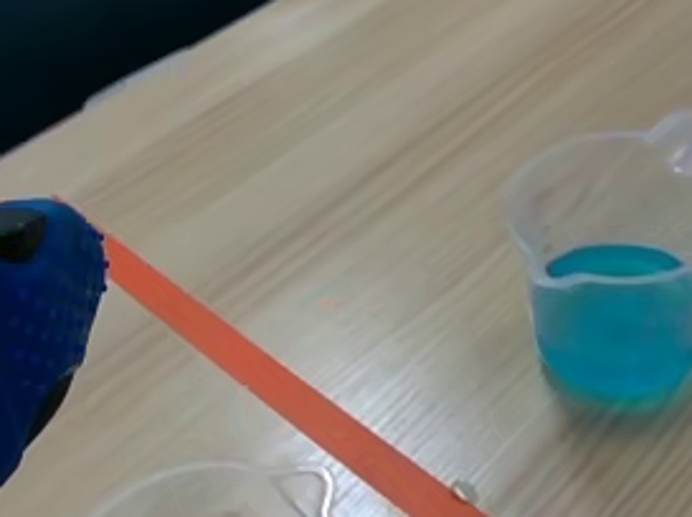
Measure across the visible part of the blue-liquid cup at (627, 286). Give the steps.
True span ≈ 12.1 cm
Opposite edges: (627, 133), (627, 409)
Span in pixels = 409 − 133 = 276 px
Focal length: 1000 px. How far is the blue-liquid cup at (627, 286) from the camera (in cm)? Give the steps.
Distance from the camera = focal length × true span ÷ span in pixels = 1000 × 12.1 ÷ 276 = 43.8 cm
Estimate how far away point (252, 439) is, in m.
0.45
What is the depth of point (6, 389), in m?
0.10
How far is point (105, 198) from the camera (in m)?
0.60
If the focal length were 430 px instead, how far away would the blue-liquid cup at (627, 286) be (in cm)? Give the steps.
Distance from the camera = focal length × true span ÷ span in pixels = 430 × 12.1 ÷ 276 = 18.9 cm
